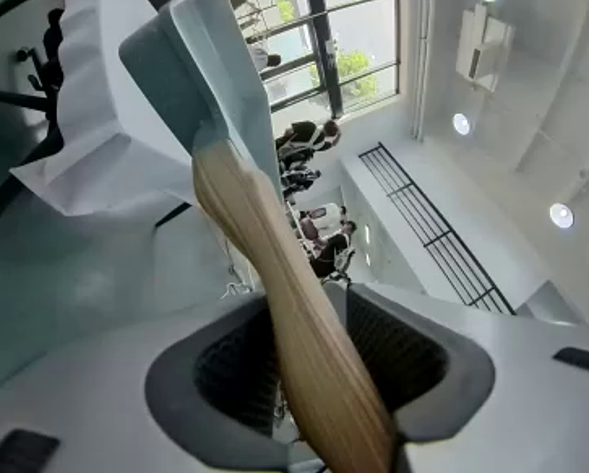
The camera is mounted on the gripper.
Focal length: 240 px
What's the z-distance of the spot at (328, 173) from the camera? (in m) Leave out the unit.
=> 6.03
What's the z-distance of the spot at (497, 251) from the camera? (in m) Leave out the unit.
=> 4.06
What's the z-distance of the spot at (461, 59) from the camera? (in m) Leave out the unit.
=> 3.15
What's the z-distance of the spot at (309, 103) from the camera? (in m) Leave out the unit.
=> 4.61
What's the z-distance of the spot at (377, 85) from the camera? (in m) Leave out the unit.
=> 4.61
